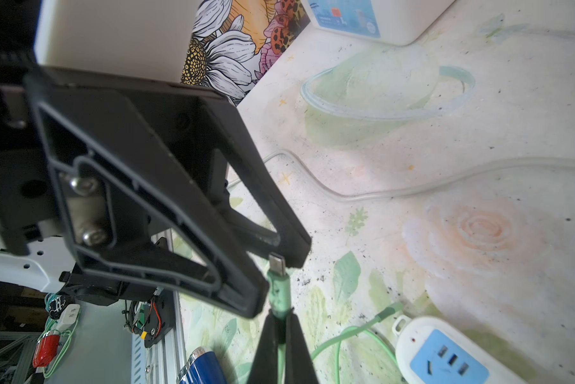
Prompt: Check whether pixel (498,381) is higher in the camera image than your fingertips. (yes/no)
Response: No

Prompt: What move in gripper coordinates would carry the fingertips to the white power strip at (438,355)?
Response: Right by 11.2 cm, down by 7.5 cm, forward by 3.1 cm

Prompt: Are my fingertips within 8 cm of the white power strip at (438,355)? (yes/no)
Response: No

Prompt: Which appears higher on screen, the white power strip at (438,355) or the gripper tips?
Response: The gripper tips

